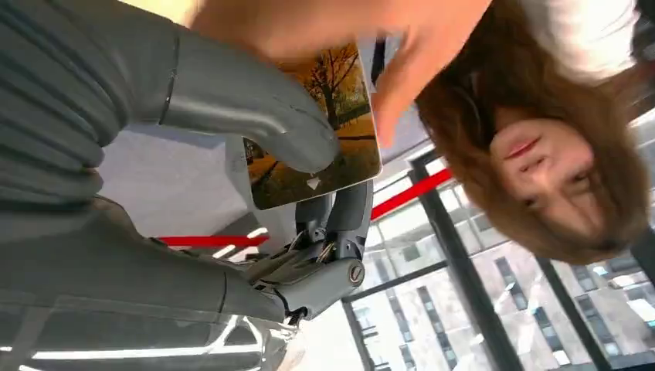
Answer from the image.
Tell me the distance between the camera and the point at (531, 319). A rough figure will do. About 2.5 m.
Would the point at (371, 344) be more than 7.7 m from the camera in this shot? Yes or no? No.
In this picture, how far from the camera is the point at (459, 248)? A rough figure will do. About 2.8 m.
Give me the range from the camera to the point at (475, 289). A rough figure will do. About 2.7 m.
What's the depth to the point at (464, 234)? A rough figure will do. About 2.8 m.
